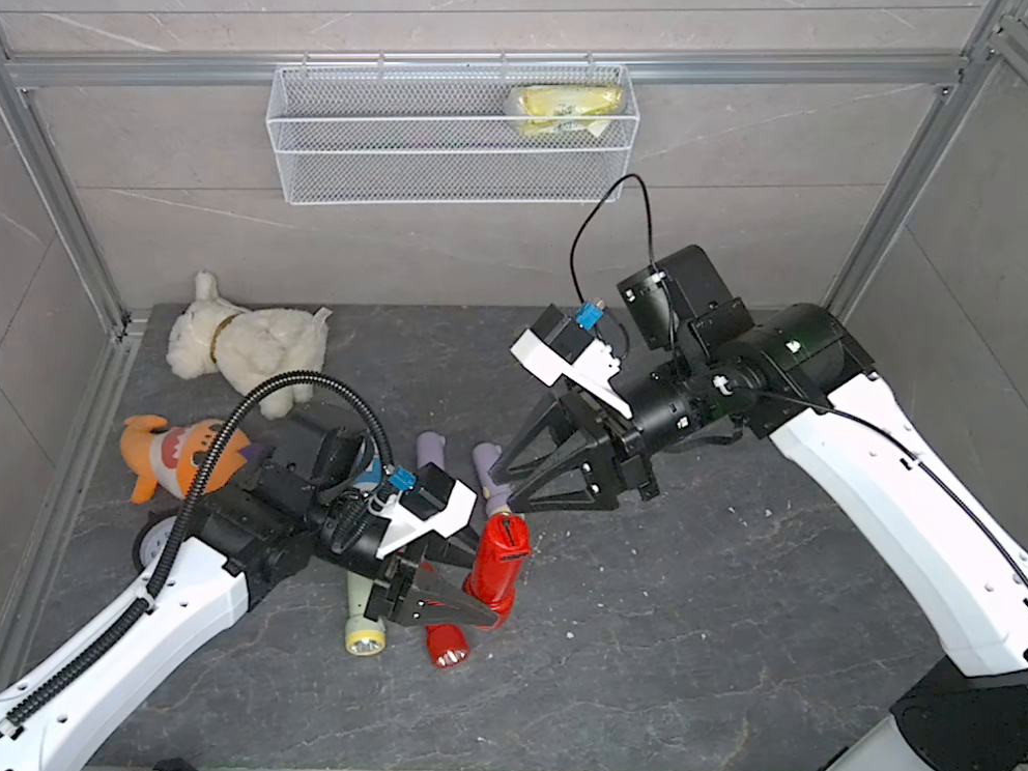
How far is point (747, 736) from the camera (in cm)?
82.5
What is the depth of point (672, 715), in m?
0.836
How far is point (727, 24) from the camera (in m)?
0.907
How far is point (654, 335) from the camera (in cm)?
56.1
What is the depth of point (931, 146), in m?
1.007
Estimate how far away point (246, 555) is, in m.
0.528
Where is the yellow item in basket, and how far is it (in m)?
(549, 108), 0.864 m
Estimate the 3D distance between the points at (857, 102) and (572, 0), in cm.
41.5
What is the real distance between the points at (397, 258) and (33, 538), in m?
0.653
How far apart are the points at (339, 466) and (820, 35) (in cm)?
80.1
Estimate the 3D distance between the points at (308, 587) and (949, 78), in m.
1.021
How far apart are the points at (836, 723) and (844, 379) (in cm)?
55.4
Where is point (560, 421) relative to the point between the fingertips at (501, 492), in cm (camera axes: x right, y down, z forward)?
4.6, -5.3, 1.2
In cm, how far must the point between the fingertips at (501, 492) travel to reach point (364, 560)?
12.9
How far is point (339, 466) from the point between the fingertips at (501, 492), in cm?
13.2
